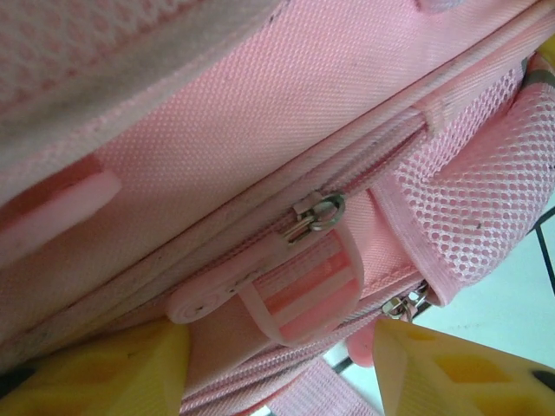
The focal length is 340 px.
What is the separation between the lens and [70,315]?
6.8 centimetres

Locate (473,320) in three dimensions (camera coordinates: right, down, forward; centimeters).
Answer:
(9.1, 5.1, 15.7)

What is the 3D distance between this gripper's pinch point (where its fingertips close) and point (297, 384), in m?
0.048

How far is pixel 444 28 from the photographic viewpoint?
0.084 meters

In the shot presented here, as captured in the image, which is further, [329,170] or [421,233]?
[421,233]

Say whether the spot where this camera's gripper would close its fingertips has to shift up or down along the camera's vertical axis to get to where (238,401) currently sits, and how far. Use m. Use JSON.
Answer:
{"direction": "down", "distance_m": 0.021}

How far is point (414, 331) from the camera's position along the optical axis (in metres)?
0.082

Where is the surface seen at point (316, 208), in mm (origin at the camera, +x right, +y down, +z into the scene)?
(10, 0, 81)

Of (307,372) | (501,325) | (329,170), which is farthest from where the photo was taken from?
(501,325)

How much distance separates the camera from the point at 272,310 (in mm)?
83

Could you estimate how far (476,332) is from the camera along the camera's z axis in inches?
6.21

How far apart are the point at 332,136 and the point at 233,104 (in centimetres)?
2.7

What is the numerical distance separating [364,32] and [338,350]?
0.362 feet

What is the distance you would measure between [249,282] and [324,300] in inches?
0.78

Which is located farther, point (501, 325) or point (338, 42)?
point (501, 325)

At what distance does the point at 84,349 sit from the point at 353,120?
3.14 inches

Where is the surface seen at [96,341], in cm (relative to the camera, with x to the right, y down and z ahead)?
(-4.0, 2.9, 7.5)

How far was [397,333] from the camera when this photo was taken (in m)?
0.081

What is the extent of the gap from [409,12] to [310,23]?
26mm

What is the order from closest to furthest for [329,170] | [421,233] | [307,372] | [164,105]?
[164,105] < [329,170] < [421,233] < [307,372]

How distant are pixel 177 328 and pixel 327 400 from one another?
0.082m

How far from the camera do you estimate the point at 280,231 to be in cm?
8.0

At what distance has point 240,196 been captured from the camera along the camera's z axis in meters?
0.077

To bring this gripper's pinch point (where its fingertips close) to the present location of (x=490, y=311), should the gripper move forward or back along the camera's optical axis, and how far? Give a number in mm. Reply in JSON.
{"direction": "forward", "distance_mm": 66}

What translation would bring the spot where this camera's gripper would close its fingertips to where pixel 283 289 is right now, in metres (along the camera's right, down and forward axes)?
(0.000, -0.015, -0.010)

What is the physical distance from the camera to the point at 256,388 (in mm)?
100
